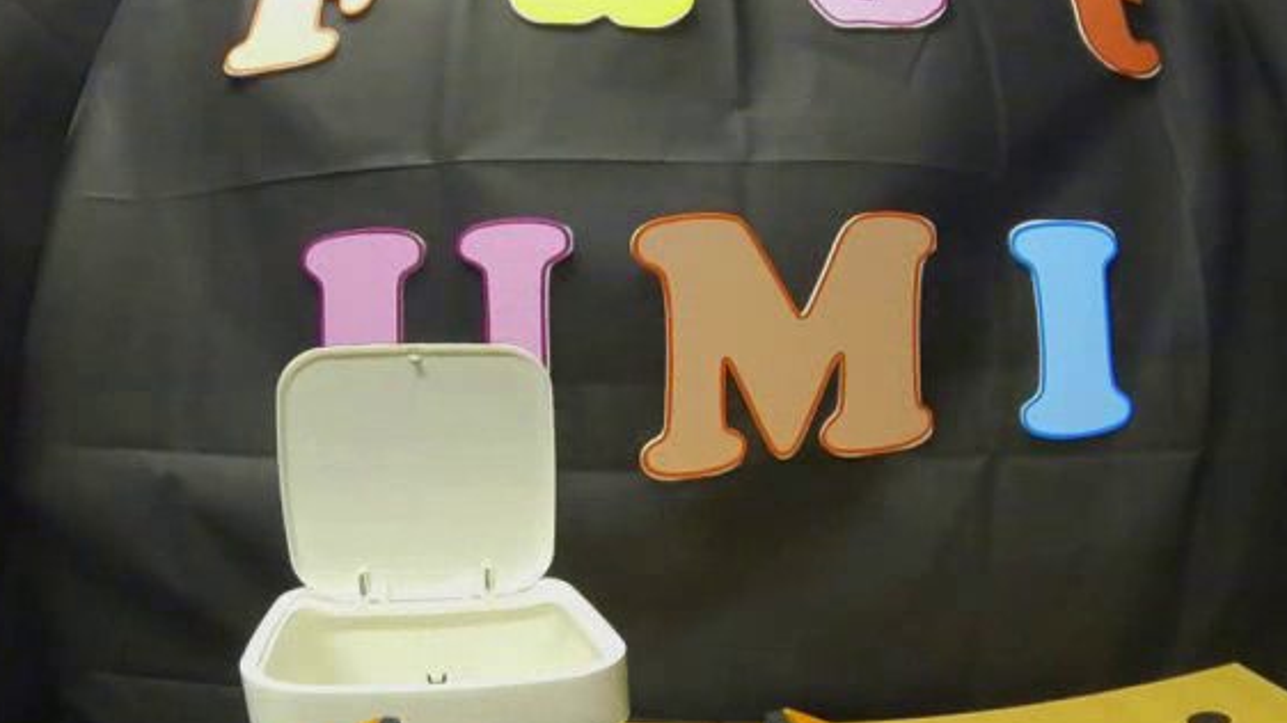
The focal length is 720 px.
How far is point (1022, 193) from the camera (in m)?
0.695
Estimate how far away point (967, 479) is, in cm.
71.7
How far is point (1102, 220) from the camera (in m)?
0.673
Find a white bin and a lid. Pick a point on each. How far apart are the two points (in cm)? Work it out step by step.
White bin: pixel (433, 632), depth: about 46.9 cm
Lid: pixel (413, 422), depth: about 46.5 cm
Difference in the image plane: about 16.9 cm
Depth difference = 46.9 - 46.5 = 0.4 cm
Straight-line distance = sqrt(difference in the image plane^2 + depth difference^2) = sqrt(16.9^2 + 0.4^2) = 16.9 cm
